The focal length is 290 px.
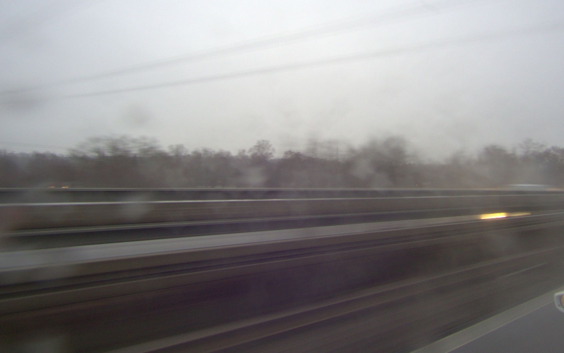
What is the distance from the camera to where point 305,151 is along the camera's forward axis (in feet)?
90.3

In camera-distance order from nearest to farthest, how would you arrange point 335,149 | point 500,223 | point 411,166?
point 500,223, point 335,149, point 411,166

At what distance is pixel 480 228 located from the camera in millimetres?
5339

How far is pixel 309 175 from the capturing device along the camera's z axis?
24608 mm

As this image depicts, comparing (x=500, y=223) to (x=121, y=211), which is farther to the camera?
(x=500, y=223)

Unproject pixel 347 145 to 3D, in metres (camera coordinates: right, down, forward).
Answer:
(7.73, -3.51, 34.18)

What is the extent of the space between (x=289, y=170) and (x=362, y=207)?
2435 cm

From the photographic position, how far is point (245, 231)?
4352 mm

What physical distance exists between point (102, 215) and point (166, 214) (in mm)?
512

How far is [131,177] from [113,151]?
0.41m

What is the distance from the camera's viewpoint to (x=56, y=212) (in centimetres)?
232

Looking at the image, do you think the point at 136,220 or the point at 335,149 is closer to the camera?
the point at 136,220

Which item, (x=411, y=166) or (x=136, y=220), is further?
(x=411, y=166)

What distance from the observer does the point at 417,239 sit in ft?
14.2

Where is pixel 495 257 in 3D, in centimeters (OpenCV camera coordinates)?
(395, 144, 535)

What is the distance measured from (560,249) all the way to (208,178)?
773 cm

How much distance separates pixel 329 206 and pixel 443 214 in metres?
4.80

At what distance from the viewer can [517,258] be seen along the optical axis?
5.61 meters

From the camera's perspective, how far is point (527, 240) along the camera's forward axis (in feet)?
21.1

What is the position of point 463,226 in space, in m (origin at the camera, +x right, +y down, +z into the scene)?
(3.16, 0.84, 5.06)

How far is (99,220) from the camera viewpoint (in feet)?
8.06

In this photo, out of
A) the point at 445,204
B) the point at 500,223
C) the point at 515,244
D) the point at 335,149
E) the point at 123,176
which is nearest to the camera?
the point at 123,176

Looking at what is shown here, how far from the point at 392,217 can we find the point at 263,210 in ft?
13.0
